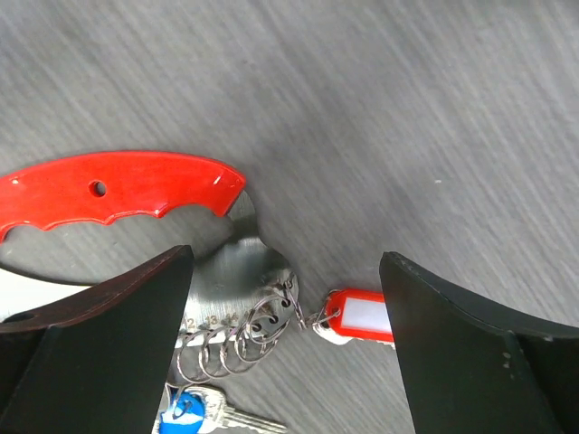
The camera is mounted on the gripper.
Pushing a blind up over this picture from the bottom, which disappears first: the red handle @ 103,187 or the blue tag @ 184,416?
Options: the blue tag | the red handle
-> the blue tag
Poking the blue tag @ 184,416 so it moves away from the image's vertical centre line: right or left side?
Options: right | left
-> right
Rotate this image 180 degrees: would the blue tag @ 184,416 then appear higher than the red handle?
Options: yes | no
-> yes
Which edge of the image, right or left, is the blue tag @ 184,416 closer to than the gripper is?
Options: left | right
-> left
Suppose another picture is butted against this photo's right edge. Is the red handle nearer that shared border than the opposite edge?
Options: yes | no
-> no
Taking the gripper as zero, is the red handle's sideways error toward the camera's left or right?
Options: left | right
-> left
